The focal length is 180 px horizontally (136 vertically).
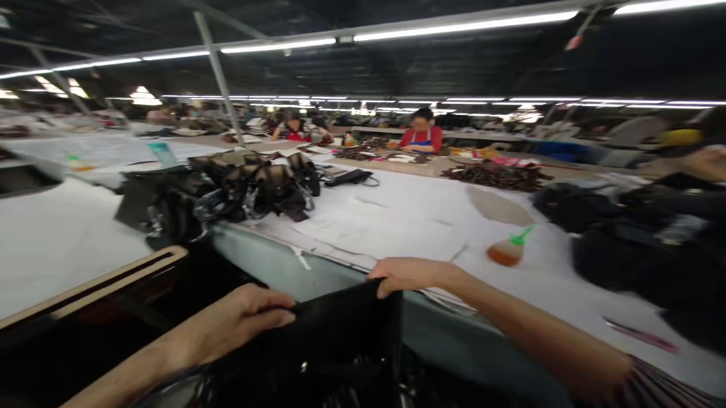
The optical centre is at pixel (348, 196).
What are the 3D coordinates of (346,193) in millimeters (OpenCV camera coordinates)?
(-8, -19, 773)

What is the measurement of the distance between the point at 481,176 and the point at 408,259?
1.033 m

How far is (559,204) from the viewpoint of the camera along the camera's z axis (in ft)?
2.105

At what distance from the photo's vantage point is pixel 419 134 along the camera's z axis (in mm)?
1714

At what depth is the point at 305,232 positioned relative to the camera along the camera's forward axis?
521 millimetres

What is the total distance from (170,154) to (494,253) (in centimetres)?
147.5

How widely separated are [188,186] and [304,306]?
60.5cm

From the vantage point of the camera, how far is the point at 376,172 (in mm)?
1020

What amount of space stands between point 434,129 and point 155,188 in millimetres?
2019

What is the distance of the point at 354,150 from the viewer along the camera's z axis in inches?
55.39

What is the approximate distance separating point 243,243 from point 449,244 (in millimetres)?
592

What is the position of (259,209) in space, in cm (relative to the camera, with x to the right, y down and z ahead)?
(-31.3, 5.8, 61.3)

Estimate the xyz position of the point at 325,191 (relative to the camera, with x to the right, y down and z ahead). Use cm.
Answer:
(-10.5, -3.5, 80.8)

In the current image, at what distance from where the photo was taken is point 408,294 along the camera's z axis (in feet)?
1.168

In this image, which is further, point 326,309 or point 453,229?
point 453,229

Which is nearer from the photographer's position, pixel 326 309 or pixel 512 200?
pixel 326 309

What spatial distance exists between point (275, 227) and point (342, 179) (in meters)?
0.464

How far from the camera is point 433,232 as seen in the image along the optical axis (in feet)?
1.799

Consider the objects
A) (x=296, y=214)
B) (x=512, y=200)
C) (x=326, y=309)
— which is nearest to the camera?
(x=326, y=309)

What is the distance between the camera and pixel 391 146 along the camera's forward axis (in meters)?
1.925

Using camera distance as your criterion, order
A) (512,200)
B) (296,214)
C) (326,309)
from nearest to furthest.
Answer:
1. (326,309)
2. (296,214)
3. (512,200)

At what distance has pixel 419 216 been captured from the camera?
2.048 feet
